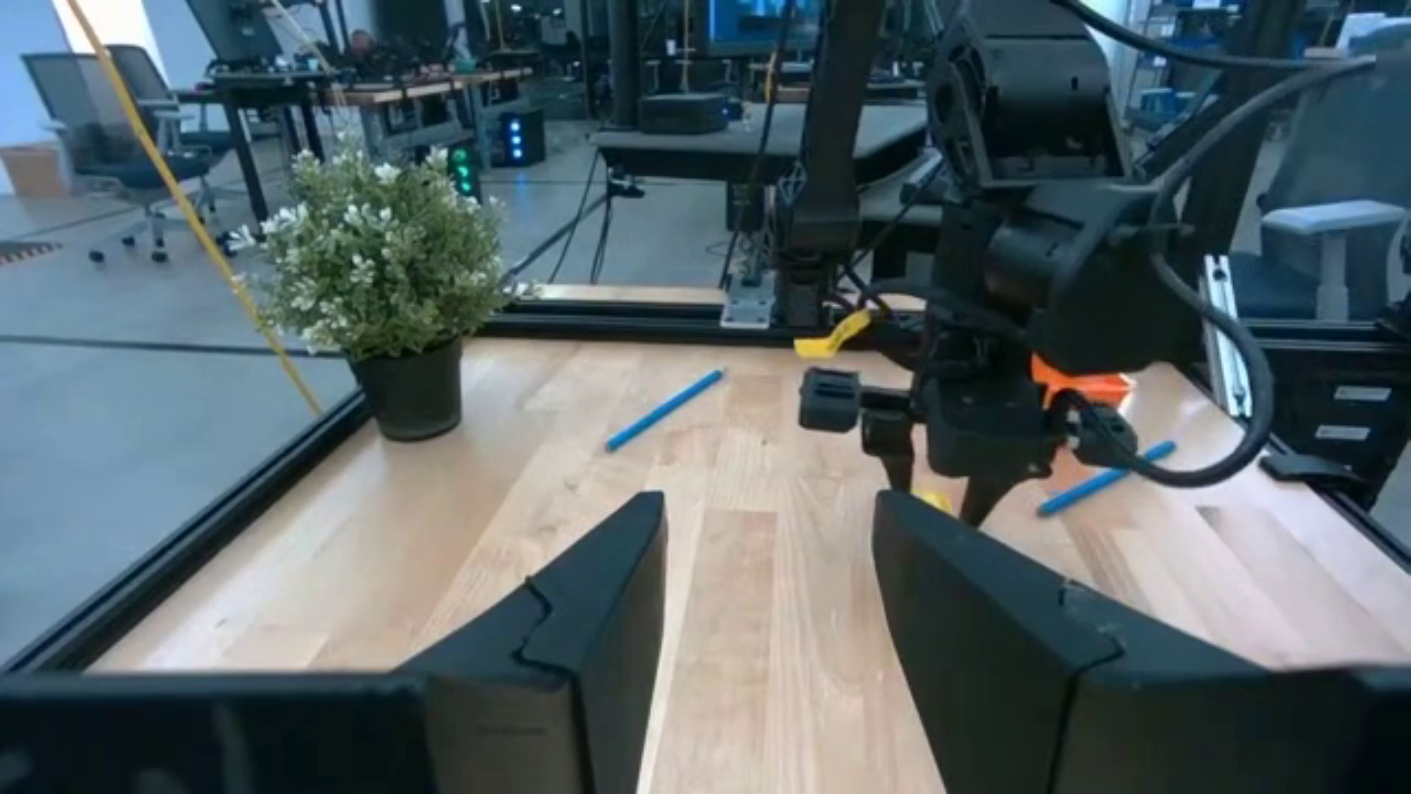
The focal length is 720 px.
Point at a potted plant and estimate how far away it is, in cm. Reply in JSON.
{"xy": [384, 287], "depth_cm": 47.2}
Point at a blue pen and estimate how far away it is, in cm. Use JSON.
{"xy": [1085, 488], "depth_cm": 49.5}
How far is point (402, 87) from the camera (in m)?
4.103
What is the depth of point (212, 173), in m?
4.041
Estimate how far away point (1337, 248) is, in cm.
147.4
